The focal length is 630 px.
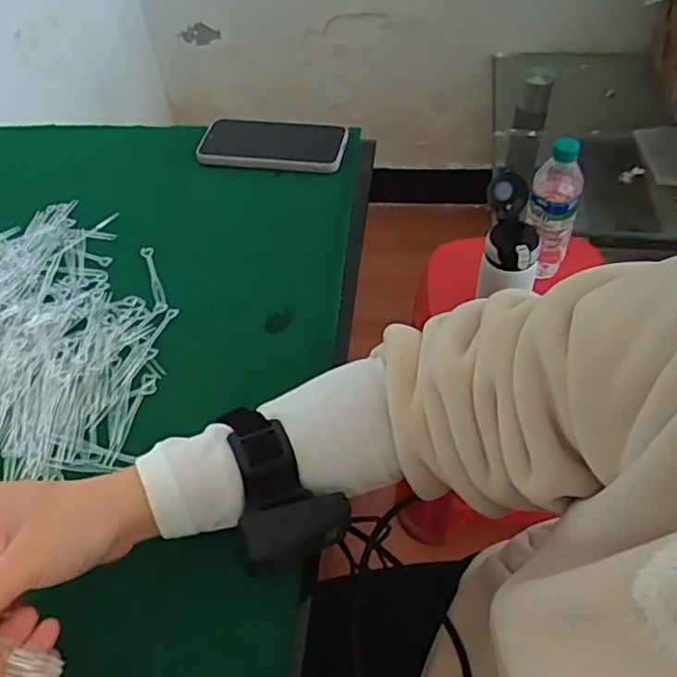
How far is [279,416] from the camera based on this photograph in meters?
0.40

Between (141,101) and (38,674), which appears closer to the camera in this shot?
(38,674)

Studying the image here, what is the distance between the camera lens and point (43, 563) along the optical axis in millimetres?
337

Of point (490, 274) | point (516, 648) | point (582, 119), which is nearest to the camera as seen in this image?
point (516, 648)

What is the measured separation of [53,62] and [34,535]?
3.630 ft

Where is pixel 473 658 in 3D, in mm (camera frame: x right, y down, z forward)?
(97, 228, 446)

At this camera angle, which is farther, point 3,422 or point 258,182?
point 258,182

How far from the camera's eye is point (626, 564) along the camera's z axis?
0.27 m

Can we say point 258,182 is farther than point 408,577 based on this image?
Yes

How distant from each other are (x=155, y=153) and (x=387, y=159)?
105.3 cm

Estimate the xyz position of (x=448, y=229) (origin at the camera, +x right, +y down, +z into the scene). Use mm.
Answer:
(282, -280, 1611)

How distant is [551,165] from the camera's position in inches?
32.27

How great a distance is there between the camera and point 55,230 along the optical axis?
0.62m

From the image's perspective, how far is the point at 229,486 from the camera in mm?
387

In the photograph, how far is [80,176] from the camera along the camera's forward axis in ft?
2.17

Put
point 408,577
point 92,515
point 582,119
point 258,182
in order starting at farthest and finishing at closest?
1. point 582,119
2. point 258,182
3. point 408,577
4. point 92,515

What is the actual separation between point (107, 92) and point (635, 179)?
44.21 inches

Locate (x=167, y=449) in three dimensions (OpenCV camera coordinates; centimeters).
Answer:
(-10.4, 6.7, 38.1)

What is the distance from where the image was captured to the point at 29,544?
33.6 cm

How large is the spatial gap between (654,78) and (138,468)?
1.33 metres

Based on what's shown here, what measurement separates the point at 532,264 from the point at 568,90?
2.147 ft

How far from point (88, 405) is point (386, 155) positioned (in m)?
1.30

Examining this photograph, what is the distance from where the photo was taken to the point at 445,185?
1693 millimetres
